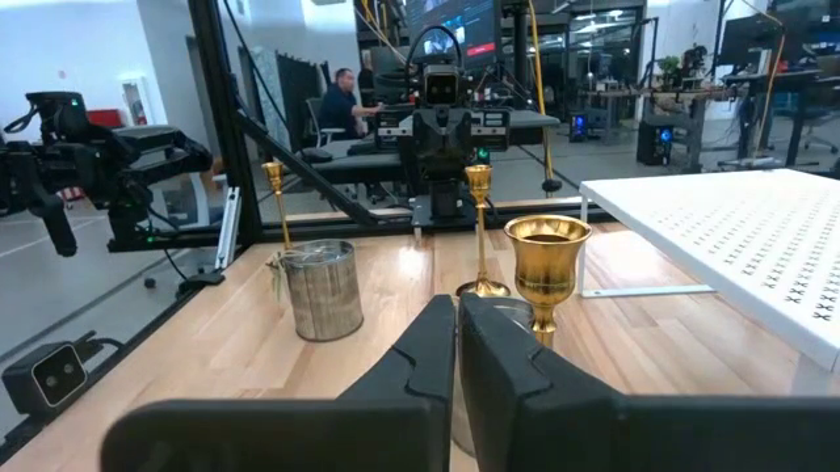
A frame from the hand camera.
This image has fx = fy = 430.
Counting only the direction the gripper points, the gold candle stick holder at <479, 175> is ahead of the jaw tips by 14 inches.
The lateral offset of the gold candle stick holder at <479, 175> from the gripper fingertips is 2 inches to the right.
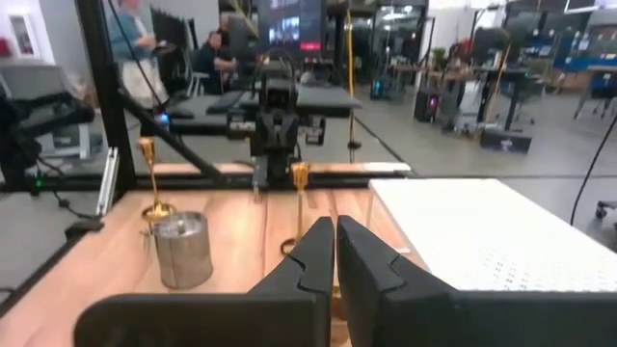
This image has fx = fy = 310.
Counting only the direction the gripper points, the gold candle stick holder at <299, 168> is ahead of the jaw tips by 15 inches.
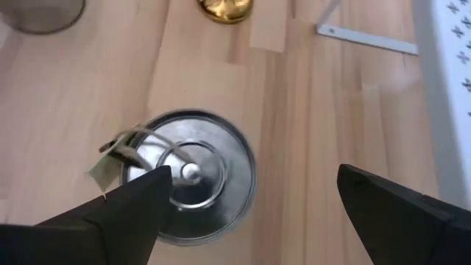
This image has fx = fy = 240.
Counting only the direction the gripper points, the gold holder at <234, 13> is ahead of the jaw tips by 8 inches.
